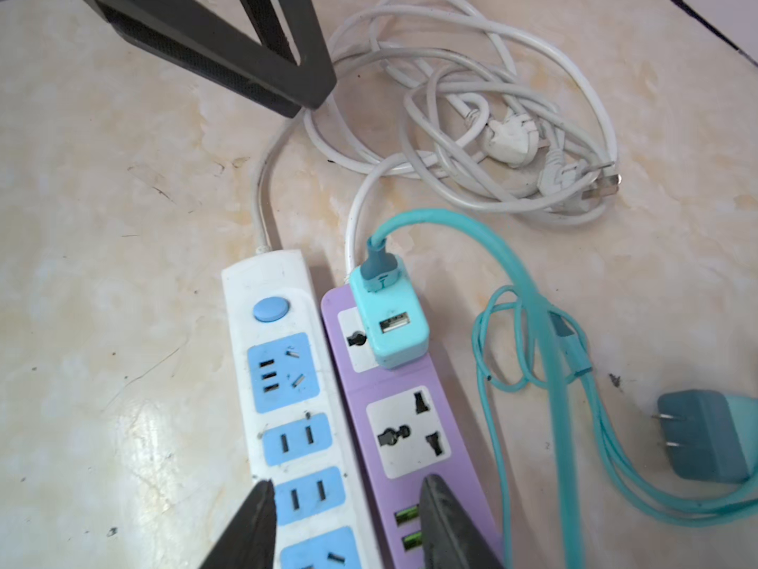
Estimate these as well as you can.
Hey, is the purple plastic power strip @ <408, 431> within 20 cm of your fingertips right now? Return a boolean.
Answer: True
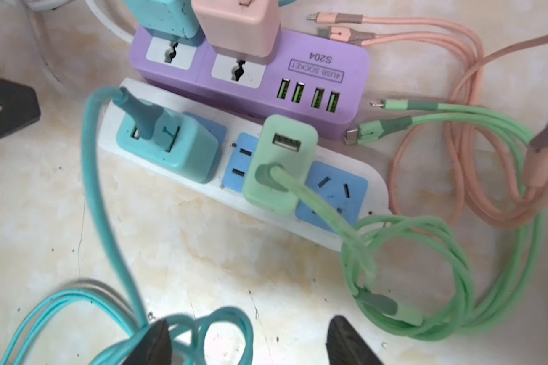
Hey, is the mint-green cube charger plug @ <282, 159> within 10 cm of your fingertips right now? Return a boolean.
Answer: True
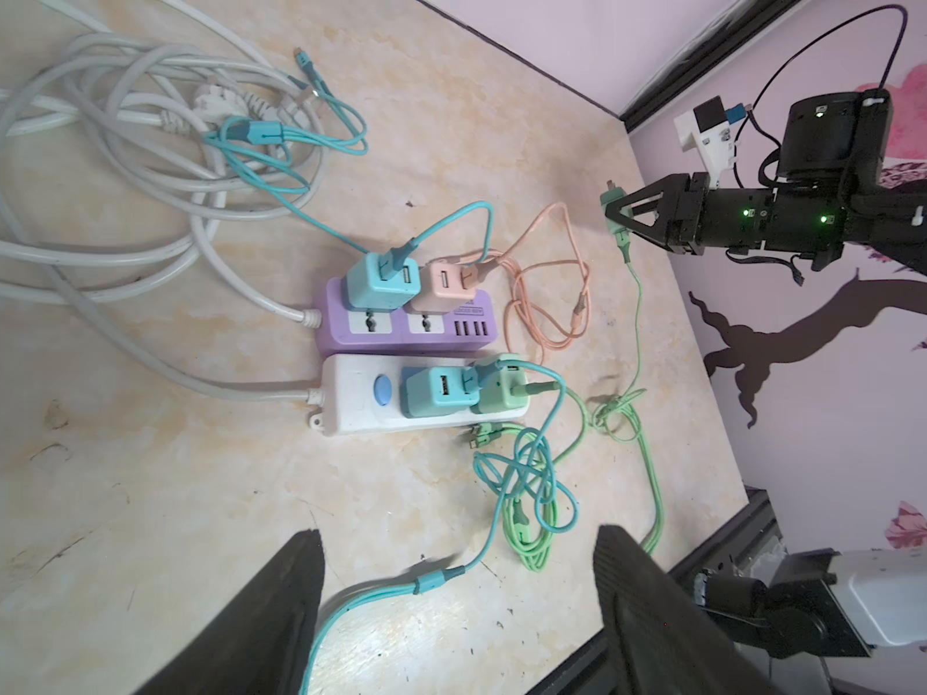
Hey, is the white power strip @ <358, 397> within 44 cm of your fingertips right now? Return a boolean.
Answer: True
